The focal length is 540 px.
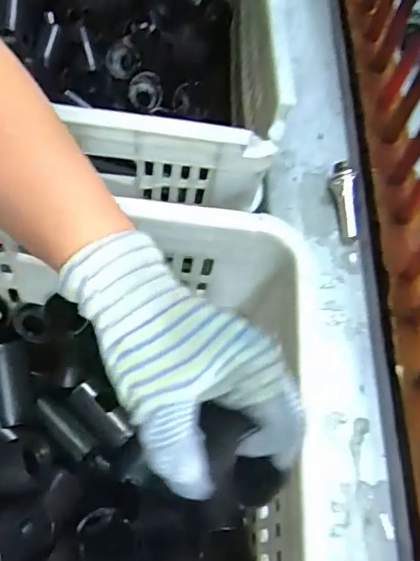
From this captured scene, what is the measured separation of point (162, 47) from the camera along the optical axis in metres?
0.773

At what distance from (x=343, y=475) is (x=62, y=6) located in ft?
2.273

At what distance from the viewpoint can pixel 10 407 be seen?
416 mm

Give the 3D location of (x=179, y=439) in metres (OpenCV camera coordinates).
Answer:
(-0.014, 0.074, 0.243)

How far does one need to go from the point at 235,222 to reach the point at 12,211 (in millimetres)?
165

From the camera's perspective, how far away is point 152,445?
241 mm

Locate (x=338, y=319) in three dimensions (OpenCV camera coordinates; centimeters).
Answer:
(11.7, 3.8, 49.4)

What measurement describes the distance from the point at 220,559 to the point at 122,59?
2.113 ft

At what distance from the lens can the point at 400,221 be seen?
527 millimetres

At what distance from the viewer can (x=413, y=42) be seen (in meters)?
0.541

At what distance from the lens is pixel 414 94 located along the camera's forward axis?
54.7 cm

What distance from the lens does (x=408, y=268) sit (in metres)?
0.489

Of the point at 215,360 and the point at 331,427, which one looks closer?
the point at 215,360

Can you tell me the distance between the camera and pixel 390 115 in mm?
580

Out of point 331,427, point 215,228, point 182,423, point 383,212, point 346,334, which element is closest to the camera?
point 182,423

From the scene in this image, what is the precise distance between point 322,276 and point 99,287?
0.296m

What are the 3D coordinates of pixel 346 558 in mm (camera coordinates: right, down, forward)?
(104, 210, 386)

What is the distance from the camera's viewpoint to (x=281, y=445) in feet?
0.827

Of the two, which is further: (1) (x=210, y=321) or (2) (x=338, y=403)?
(2) (x=338, y=403)

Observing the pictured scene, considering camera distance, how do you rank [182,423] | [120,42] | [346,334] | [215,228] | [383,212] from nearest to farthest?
[182,423], [215,228], [346,334], [383,212], [120,42]

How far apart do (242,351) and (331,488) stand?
22.5 centimetres

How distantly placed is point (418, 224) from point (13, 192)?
37.4cm

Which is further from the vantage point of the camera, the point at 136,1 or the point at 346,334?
the point at 136,1
